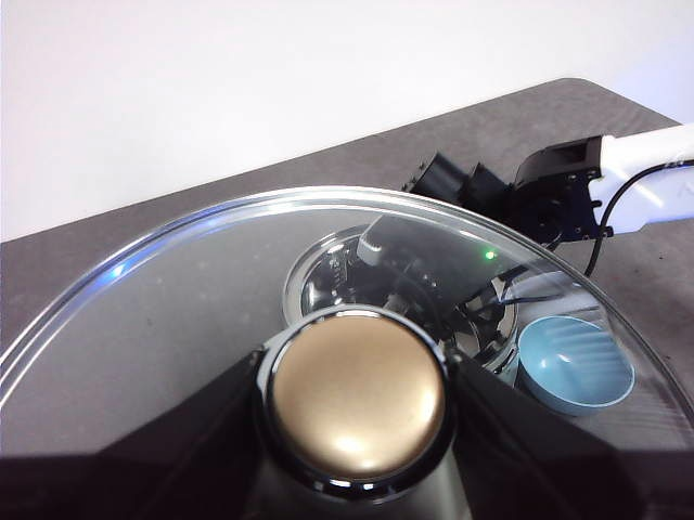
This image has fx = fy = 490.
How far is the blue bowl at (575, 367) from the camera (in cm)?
51.2
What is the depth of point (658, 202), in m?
0.376
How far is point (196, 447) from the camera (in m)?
0.082
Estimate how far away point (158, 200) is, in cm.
87.4
